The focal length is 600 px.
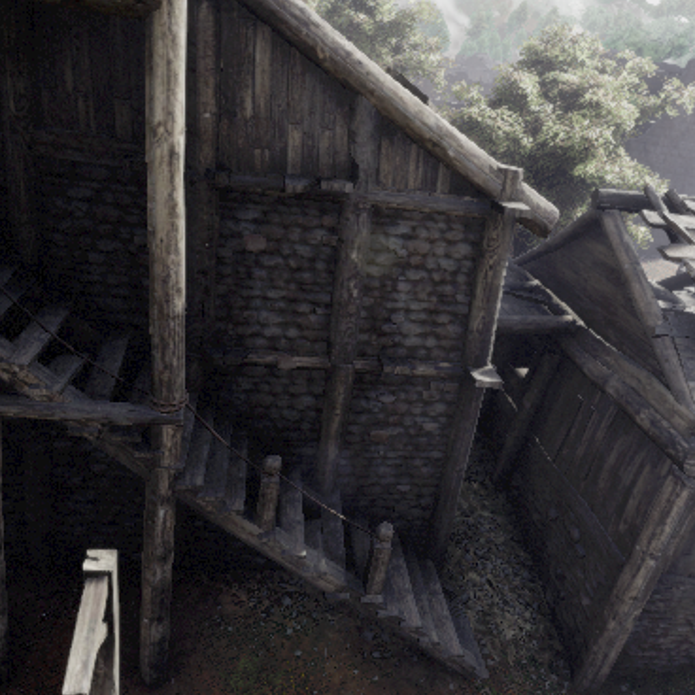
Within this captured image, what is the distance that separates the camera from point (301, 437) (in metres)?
11.1

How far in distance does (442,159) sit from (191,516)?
25.5ft

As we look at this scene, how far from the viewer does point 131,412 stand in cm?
801

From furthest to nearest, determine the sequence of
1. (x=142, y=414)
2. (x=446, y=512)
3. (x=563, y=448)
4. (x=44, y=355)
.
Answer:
1. (x=563, y=448)
2. (x=446, y=512)
3. (x=44, y=355)
4. (x=142, y=414)

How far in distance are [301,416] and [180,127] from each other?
560cm

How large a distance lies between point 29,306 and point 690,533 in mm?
11426

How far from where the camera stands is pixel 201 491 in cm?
868

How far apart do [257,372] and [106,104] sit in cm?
467

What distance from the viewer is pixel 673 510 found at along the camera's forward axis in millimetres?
9760

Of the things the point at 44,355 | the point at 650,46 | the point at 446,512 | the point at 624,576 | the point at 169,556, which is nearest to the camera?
the point at 169,556

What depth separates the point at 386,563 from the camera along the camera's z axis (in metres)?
9.67

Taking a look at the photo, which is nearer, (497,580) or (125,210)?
(125,210)

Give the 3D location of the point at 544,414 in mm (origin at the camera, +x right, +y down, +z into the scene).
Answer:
(4625, 1573, 14095)

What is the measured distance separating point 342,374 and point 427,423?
1.98 metres

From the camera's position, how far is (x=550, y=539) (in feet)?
42.6

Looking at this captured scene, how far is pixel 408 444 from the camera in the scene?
450 inches

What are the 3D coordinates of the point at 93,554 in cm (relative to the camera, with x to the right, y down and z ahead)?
(-258, 211, 617)

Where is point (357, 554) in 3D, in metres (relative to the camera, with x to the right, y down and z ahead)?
(0.19, 3.68, 10.74)

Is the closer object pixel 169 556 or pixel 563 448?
pixel 169 556

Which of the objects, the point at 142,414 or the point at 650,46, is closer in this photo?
the point at 142,414

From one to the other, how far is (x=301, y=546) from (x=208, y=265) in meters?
4.61

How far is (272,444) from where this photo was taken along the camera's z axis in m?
11.0

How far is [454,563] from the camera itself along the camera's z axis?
1308 centimetres
